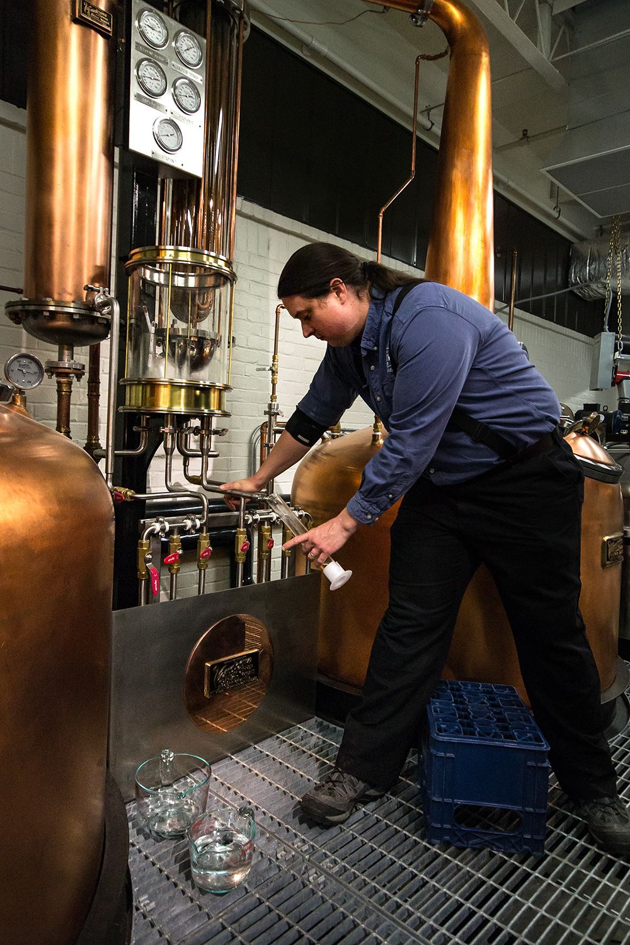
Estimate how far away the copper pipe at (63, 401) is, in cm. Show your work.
Edge pixels: (65, 373), (65, 436)
Real size ≈ 19.8 cm
Apparent size = 436 − 373 = 63 px
Focal length ≈ 620 px
Distance from the camera = focal length × real size ÷ apparent size = 620 × 19.8 ÷ 63 = 194.9 cm
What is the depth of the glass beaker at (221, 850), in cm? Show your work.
Edge pixels: (220, 808), (220, 894)
Real size ≈ 19.9 cm
Apparent size = 894 − 808 = 86 px
Distance from the camera = focal length × real size ÷ apparent size = 620 × 19.9 ÷ 86 = 143.5 cm
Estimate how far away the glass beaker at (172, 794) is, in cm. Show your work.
Edge pixels: (169, 750), (169, 838)
Real size ≈ 23.4 cm
Apparent size = 838 − 750 = 88 px
Distance from the camera = focal length × real size ÷ apparent size = 620 × 23.4 ÷ 88 = 164.9 cm
